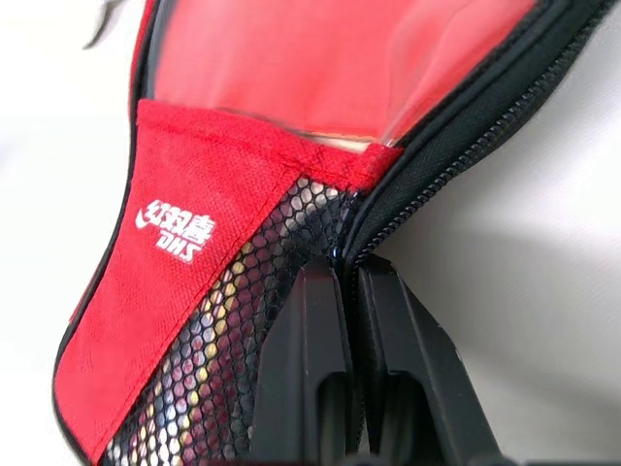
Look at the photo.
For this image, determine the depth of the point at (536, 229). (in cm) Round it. 9 cm
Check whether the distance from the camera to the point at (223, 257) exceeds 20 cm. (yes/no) no
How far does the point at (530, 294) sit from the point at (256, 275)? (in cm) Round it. 7 cm
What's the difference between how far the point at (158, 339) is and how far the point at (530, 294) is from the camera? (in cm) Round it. 3 cm
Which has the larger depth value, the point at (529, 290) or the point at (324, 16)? the point at (324, 16)
